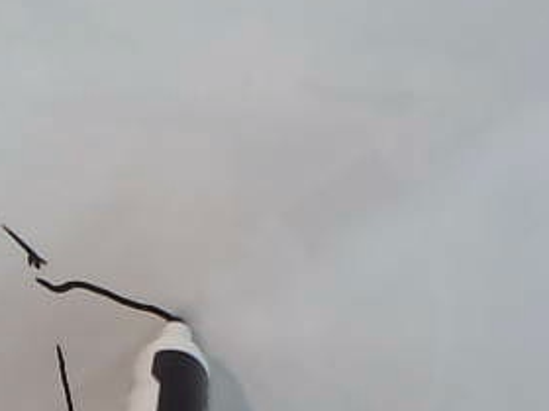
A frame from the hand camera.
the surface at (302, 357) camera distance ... 18.8 centimetres
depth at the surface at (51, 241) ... 20.7 centimetres
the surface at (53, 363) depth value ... 23.1 centimetres
